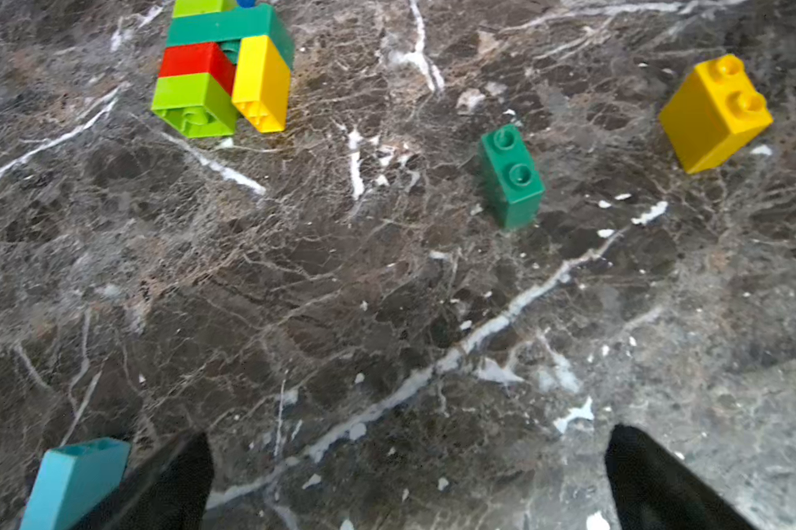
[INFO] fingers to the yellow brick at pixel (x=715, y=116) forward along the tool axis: 101 mm.
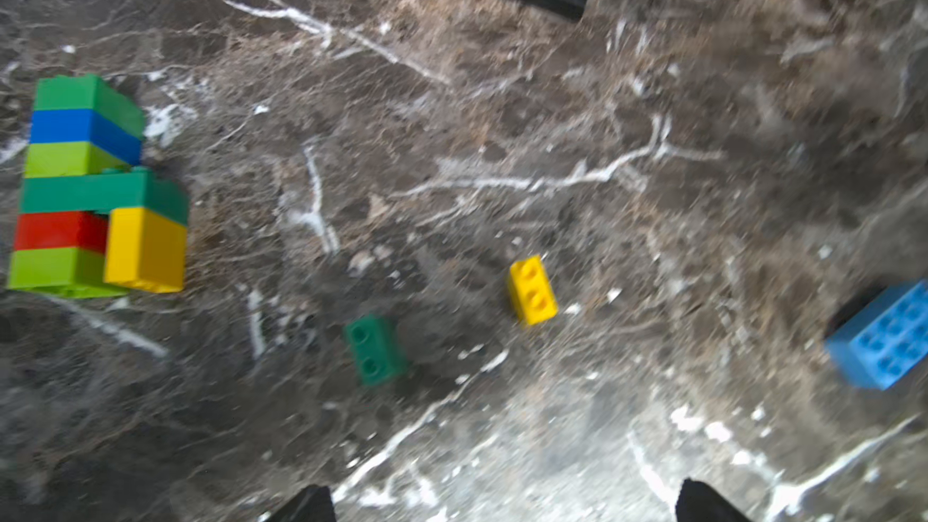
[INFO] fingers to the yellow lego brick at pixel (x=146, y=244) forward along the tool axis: 124 mm.
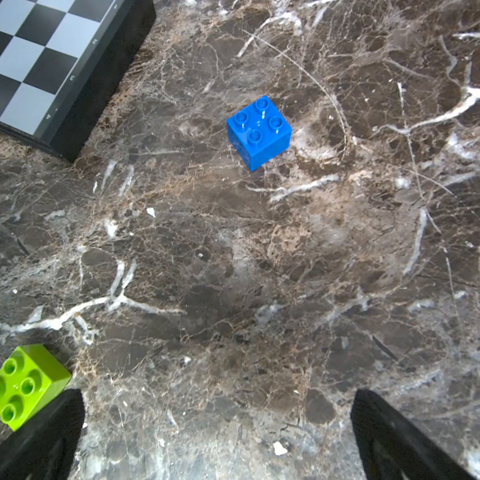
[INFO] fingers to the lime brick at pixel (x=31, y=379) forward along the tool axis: 42 mm.
